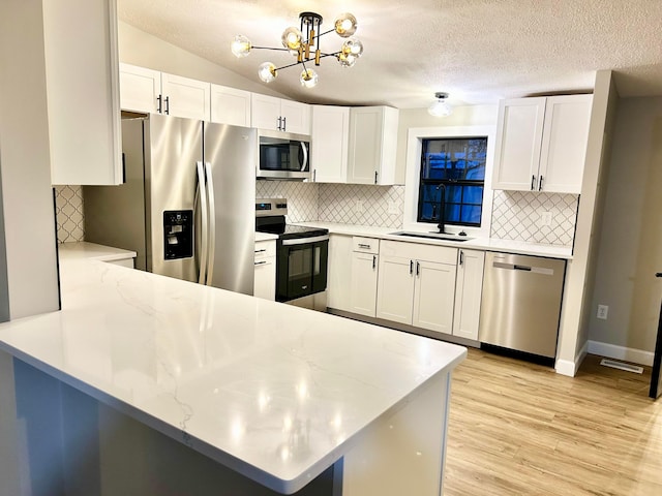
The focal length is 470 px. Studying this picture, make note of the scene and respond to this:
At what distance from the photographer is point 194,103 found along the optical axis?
3.69 meters

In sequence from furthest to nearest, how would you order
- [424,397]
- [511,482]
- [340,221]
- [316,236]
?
[340,221], [316,236], [511,482], [424,397]

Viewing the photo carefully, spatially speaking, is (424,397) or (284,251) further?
(284,251)

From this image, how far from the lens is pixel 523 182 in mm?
3863

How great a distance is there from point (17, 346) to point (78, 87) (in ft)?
2.81

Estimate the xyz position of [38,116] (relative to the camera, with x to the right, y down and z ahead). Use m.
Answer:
(-0.91, -0.41, 1.48)

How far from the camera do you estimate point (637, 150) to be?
380 centimetres

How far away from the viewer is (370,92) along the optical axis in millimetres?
4375

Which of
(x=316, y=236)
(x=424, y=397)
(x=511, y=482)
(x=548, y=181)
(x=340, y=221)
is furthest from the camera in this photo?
(x=340, y=221)

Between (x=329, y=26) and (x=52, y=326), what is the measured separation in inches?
99.0

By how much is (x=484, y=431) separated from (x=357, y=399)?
200 centimetres

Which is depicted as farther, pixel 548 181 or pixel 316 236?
pixel 316 236

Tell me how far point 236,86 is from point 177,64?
23.7 inches

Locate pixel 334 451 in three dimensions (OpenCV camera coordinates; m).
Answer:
(0.01, 0.37, 0.87)

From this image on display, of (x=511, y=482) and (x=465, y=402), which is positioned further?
(x=465, y=402)

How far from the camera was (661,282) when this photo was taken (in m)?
3.78

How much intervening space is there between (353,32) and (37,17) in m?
1.40

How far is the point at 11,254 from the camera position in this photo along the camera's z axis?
1.47 m

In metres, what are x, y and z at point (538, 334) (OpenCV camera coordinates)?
(1.62, 0.67, 3.70)

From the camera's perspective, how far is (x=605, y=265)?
13.1ft

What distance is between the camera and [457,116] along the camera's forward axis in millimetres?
4488

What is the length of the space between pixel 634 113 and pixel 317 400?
3934 mm

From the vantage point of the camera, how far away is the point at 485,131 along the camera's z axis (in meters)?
4.34
